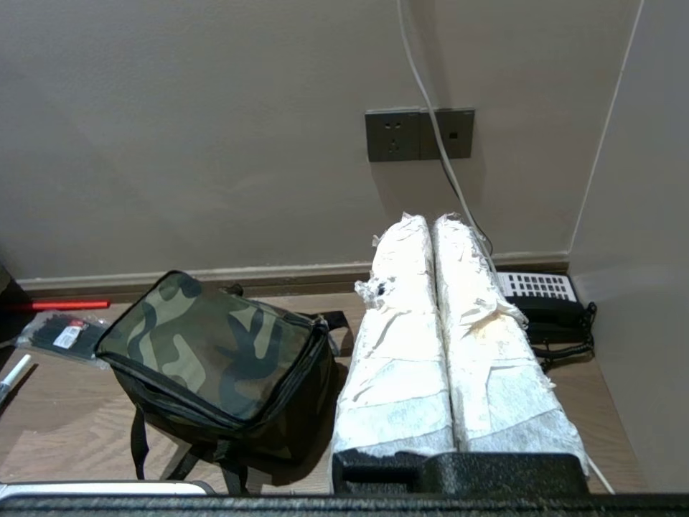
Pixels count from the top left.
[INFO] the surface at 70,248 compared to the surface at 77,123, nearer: The surface at 77,123
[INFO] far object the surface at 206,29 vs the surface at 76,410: The surface at 76,410
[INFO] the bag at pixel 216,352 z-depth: 27.7 inches
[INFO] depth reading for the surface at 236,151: 31.5 inches
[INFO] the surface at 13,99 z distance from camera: 29.9 inches
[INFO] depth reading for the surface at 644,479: 25.8 inches
